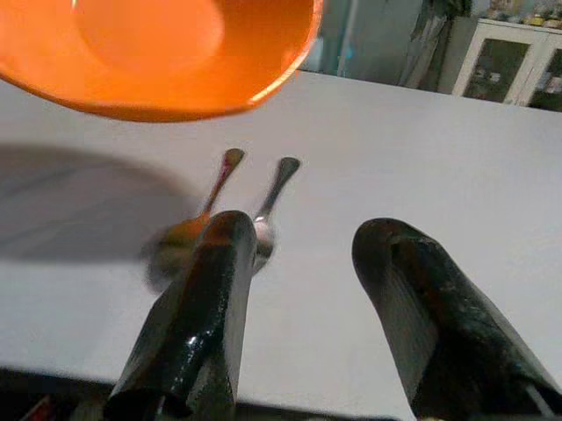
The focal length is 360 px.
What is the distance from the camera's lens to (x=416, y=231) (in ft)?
0.278

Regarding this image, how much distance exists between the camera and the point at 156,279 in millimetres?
176

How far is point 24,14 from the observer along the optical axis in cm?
17.4

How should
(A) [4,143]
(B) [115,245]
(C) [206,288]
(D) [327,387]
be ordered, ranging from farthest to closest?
(A) [4,143] > (B) [115,245] > (D) [327,387] > (C) [206,288]

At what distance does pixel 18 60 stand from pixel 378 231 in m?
0.174

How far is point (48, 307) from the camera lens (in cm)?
15.6

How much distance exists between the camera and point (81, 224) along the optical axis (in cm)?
20.8

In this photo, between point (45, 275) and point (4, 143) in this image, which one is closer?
point (45, 275)

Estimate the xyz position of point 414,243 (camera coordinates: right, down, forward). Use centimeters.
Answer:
(2.9, 0.8, 7.7)

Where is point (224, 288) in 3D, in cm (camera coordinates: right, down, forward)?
(-1.0, 1.5, 6.5)

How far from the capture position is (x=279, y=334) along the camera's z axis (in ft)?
0.506

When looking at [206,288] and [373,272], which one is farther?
[373,272]

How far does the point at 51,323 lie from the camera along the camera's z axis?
0.489 feet

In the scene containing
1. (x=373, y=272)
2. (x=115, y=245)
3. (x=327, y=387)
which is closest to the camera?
(x=373, y=272)

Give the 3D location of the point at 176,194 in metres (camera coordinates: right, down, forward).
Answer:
(-0.072, -0.009, 0.244)

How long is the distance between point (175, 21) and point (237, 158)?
4.46 inches

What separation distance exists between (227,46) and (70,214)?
0.462 feet

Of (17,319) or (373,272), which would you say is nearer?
(373,272)

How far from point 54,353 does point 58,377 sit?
1.0cm

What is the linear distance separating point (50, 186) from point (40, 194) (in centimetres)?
1.1

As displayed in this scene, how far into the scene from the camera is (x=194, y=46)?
0.218 metres

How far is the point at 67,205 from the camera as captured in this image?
22.4 cm

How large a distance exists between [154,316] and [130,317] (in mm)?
106
